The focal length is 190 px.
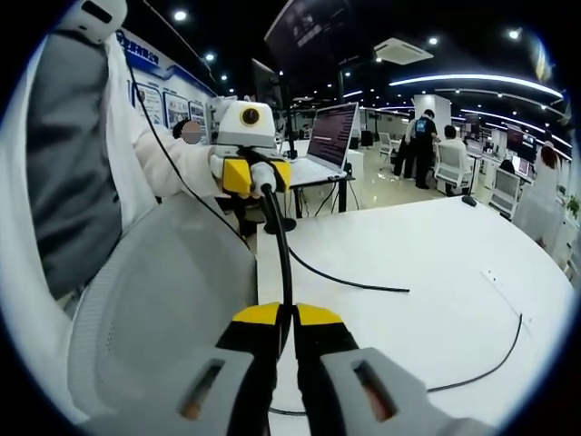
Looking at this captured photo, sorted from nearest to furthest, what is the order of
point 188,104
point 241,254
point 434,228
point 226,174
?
point 226,174, point 241,254, point 434,228, point 188,104

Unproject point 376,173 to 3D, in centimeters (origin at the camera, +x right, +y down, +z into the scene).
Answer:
(187.6, -100.3, 381.0)

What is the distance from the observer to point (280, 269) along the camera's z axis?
447 mm

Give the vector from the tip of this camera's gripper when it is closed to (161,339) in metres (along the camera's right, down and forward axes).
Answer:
(-0.156, 0.078, 0.028)

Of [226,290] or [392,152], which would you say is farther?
[392,152]

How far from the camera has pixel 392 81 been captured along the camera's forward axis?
356.8cm

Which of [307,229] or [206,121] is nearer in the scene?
[307,229]

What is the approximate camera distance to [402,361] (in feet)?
0.67

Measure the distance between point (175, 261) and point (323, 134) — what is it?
0.69m

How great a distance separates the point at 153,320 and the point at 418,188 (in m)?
3.82

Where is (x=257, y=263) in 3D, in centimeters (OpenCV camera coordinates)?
(-8.4, 11.2, 47.3)

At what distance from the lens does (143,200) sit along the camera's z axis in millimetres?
239

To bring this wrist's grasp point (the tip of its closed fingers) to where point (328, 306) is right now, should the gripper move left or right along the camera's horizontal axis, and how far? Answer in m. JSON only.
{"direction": "right", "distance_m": 0.069}

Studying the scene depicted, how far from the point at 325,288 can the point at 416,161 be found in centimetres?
360.9

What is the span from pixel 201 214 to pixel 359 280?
0.36 m

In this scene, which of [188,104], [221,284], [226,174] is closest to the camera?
[226,174]

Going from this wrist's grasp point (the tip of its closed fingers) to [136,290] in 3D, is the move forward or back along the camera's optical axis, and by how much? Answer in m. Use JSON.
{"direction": "forward", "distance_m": 0.035}

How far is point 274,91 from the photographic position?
1250mm

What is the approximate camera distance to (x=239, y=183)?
16.7 cm

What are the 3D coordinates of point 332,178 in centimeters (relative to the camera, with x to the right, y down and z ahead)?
(13.2, -12.9, 58.0)

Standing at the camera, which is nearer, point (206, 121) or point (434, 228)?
point (434, 228)

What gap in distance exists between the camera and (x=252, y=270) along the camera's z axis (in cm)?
45.3

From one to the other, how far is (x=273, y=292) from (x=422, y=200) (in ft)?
9.91

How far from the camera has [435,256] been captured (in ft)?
1.35

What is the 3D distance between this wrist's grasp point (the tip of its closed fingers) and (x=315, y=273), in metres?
0.31

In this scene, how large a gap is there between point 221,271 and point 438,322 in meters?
0.44

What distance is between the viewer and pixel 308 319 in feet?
0.29
